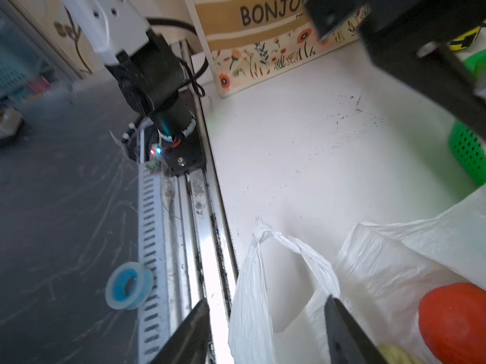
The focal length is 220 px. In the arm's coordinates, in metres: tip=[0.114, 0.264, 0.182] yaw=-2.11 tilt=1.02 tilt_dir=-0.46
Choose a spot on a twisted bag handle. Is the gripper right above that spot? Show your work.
Twisted bag handle: pixel (253, 302)
Going straight down, the gripper lands at: (287, 321)
Error right in the picture ~ -0.023 m
Error up in the picture ~ 0.011 m
Picture right, in the arm's axes = (cos(yaw), sin(yaw)) = (cos(-2.11), sin(-2.11)) = (-0.513, -0.858)
Picture up, in the arm's axes = (-sin(yaw), cos(yaw)) = (0.858, -0.513)
Move = error right * picture right + error up * picture up = -0.023 * (-0.513, -0.858) + 0.011 * (0.858, -0.513) = (0.021, 0.014) m
New position = tip + move = (0.114, 0.264) + (0.021, 0.014) = (0.135, 0.278) m
Distance to move = sqrt(0.021**2 + 0.014**2) = 0.025 m
Lined up (within 0.02 m)? 0.025 >= 0.02, so no
